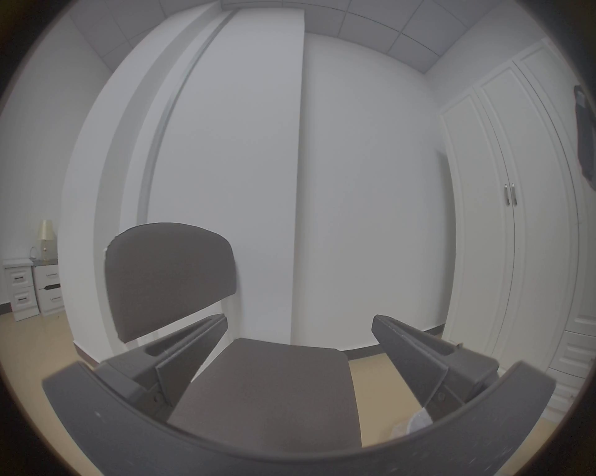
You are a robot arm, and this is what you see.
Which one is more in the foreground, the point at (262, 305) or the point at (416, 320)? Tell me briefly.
I'd say the point at (262, 305).

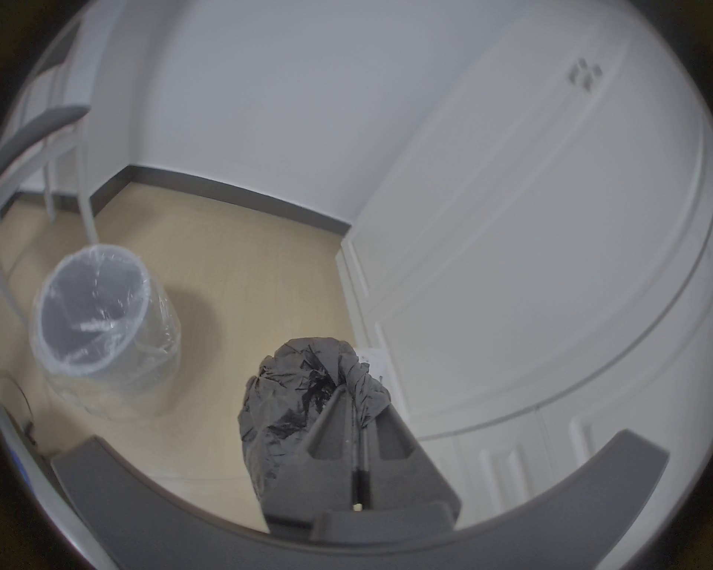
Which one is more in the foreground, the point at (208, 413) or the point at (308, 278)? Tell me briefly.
I'd say the point at (208, 413).

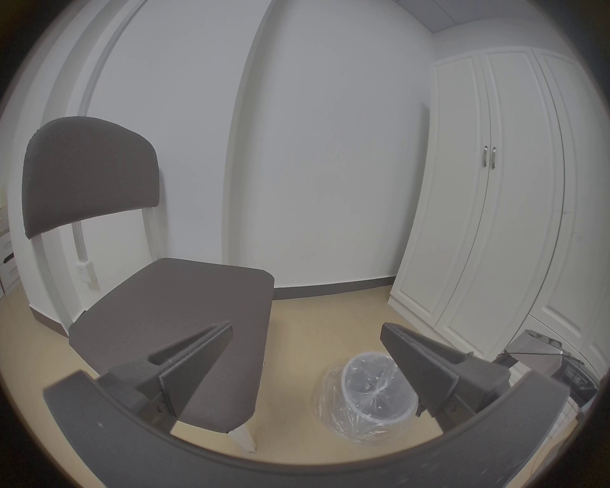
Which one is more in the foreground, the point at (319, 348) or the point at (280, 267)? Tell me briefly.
I'd say the point at (319, 348).

